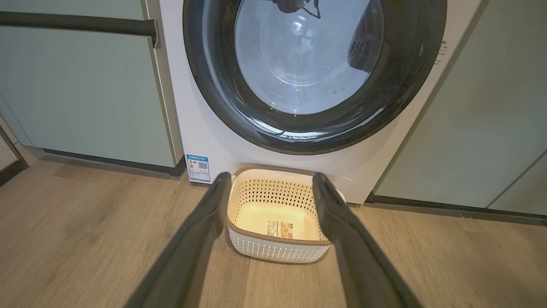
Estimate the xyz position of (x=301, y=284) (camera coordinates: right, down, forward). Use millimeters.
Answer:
(73, 336, 520)

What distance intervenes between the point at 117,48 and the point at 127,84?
0.279ft

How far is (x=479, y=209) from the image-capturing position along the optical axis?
705 millimetres

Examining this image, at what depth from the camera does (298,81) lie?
47.7 centimetres

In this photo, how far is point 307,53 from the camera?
1.444 feet

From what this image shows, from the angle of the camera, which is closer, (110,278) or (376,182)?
(110,278)

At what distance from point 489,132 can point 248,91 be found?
2.016ft

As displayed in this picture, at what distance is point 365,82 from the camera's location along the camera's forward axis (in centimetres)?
43.9

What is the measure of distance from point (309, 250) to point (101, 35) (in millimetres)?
662

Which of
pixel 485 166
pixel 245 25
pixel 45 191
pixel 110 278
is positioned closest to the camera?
pixel 245 25

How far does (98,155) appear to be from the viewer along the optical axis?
0.678 meters

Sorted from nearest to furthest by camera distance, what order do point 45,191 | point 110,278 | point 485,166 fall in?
point 110,278 < point 485,166 < point 45,191

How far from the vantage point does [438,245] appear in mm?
655

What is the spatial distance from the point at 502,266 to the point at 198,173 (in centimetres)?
101.4

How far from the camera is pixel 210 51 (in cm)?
43.1

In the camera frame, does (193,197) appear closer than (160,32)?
No

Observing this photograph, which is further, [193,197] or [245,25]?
[193,197]

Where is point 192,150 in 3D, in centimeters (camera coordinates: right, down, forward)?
(-24.1, 0.1, 63.0)

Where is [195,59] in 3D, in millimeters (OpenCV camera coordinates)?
(-158, -186, 430)

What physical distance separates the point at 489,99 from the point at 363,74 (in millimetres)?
307

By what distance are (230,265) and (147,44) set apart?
56.0 centimetres

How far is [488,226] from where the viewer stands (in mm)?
741

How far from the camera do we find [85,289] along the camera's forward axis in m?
0.470
